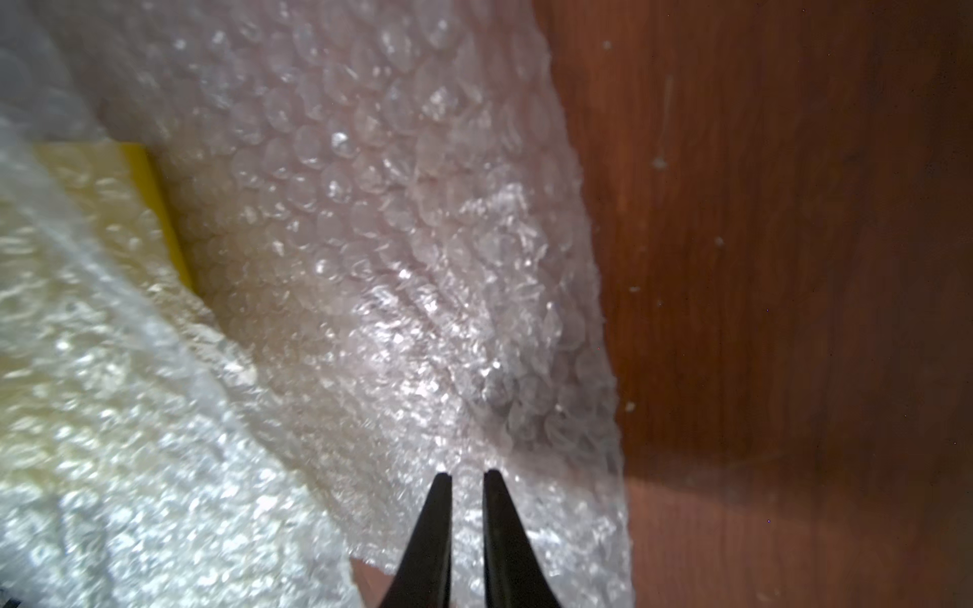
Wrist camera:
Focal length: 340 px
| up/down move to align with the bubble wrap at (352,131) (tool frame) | 0.08m up |
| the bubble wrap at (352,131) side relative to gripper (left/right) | Left |
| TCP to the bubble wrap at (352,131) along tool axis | 0.02m |
